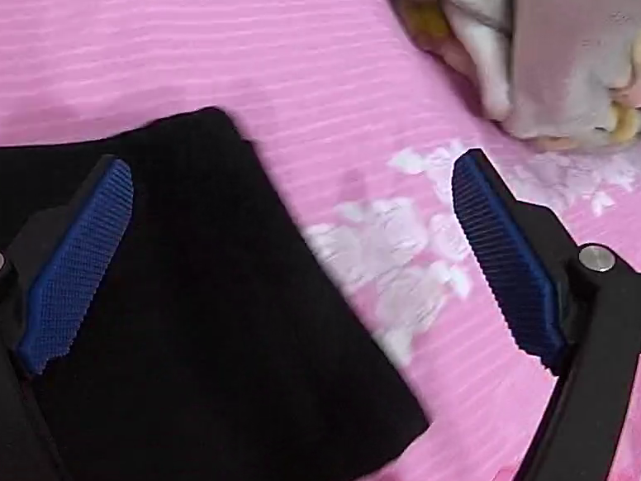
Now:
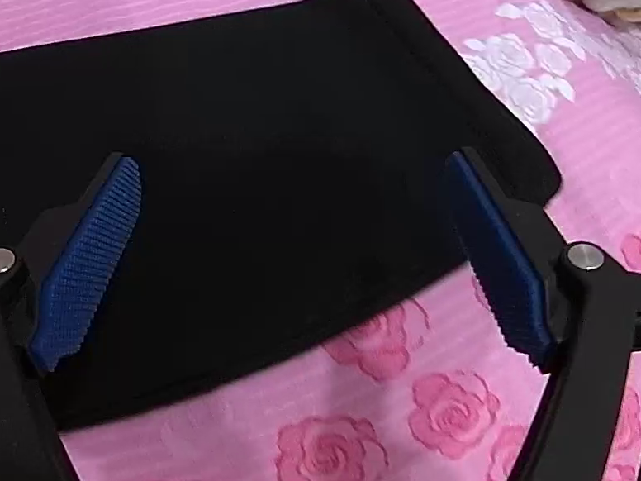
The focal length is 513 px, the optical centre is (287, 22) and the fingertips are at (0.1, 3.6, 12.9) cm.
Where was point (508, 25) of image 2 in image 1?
[402, 183]
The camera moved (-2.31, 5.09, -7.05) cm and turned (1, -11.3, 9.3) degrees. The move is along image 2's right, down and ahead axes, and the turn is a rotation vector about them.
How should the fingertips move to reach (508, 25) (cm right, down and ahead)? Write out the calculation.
Same point in image 1: (402, 183)
Lens distortion: significant, but it mostly cancels in the depth
Without the rotation = (402, 183) rotated by (-1, 11.3, -9.3) degrees = (543, 174)
Shift in y = 174 − 25 = 149 px
Pixels from centre = 174 − 22 = 152 px
Depth = (focal length × move down − pixels from centre × move ahead) / shift = (513 × 5.09 − 152 × (-7.05)) / 149 = (2611.17 − (-1071.6)) / 149 = 3682.77 / 149 = 24.7 cm
Right of the camera ≈ 11.4 cm
Down from the camera ≈ 0.2 cm
From the fingertips = (right, down, depth) − fingertips = (11.4, 0.2, 24.7) − (0.1, 3.6, 12.9) = (11.3, -3.4, 11.8) cm
If I closed now, would that point be between the fingertips? no
